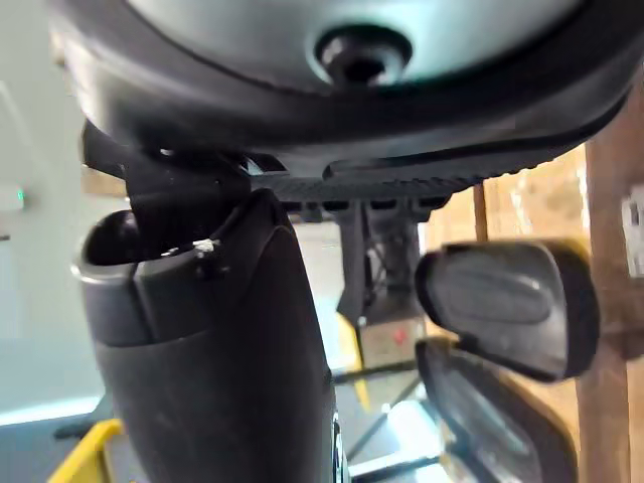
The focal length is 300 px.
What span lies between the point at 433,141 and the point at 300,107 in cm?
2.6

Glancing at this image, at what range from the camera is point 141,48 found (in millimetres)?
43

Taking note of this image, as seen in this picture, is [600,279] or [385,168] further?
[600,279]

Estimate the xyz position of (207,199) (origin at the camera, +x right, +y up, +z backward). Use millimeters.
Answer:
(-25, 10, -63)

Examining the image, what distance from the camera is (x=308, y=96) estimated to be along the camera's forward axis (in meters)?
0.049

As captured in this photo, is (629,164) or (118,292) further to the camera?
(629,164)

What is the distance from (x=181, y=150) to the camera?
0.060 m

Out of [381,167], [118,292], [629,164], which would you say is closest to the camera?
[118,292]

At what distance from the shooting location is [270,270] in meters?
0.066

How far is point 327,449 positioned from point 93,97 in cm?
9.8

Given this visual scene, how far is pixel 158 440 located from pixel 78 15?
0.073 m

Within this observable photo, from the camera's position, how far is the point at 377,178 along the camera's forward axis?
0.257ft

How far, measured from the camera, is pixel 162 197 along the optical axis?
6.3 centimetres

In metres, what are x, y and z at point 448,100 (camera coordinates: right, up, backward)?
(0.020, 0.024, -0.051)

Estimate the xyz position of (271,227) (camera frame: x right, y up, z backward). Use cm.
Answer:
(-1.3, 0.4, -7.1)

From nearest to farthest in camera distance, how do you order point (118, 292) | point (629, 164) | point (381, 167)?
point (118, 292)
point (381, 167)
point (629, 164)

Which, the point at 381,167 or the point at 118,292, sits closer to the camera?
the point at 118,292

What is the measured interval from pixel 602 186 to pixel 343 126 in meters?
0.307

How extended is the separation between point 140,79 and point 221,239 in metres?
0.028

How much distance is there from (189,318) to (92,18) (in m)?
0.047

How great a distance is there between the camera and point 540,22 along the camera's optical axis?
0.042 metres

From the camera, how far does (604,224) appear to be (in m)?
0.258

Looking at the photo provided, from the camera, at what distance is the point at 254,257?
0.205 feet
